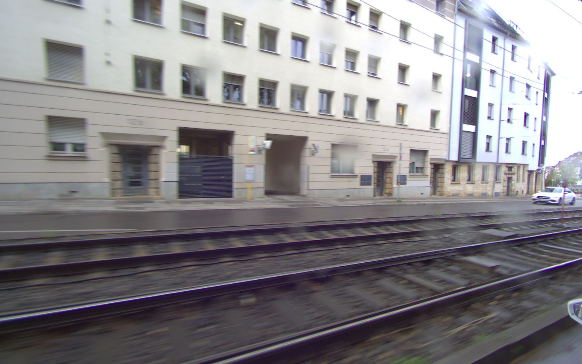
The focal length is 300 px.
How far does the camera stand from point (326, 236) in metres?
6.75

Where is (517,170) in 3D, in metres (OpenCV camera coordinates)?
(26.29, -1.54, 34.94)

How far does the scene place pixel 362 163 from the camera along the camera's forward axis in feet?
69.6

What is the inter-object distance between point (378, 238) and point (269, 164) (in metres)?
17.9

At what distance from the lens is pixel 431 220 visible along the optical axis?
35.7 ft

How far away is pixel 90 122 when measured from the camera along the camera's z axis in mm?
12849

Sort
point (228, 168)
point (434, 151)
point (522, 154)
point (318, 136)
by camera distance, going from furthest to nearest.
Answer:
point (522, 154), point (434, 151), point (318, 136), point (228, 168)

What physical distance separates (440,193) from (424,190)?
2181 mm

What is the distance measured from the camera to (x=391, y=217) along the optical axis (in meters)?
10.9

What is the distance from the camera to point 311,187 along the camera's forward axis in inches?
753

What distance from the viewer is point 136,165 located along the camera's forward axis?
47.6 ft

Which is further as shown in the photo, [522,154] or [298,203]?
[522,154]

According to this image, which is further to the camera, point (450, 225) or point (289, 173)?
point (289, 173)

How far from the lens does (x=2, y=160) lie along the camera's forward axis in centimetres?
1147

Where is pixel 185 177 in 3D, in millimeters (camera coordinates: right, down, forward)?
(-5504, -304, 15265)

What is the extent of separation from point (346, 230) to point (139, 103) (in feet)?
36.8

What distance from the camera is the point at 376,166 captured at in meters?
23.1

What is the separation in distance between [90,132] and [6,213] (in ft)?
15.0

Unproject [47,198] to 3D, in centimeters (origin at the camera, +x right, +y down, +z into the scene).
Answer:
(-976, 54, 1183)

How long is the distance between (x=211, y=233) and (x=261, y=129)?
1085cm

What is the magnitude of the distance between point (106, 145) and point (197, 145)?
10.0m

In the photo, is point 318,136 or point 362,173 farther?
point 362,173

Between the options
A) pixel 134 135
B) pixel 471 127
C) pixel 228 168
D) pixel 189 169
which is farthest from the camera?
pixel 471 127
